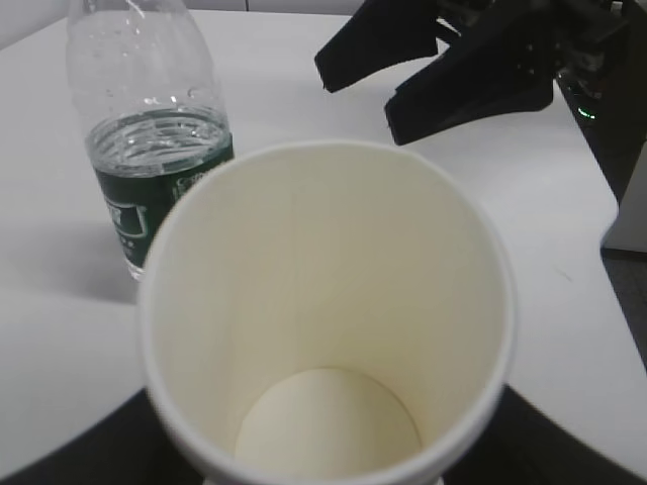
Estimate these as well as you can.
For the log: distance between the spot at pixel <303, 195> and the spot at pixel <17, 67> in inches? Answer: 21.9
Work out how far the spot at pixel <8, 459> is from the camera's viewpoint. (Unit: inches) Answer: 7.4
From the camera, how far is the spot at pixel <127, 148> in inches? Answer: 8.0
Find the depth of the spot at pixel <196, 113>. (Unit: inches) Answer: 8.2
I'm wondering how far the spot at pixel <579, 462> is from the spot at pixel <196, 113>. (Unit: inches) Answer: 7.2
Please compute the straight-line distance between the spot at pixel <93, 65> and the spot at pixel <127, 148>. (Unit: inches) Answer: 1.3
the depth at the spot at pixel <17, 67> in inches? Answer: 21.2
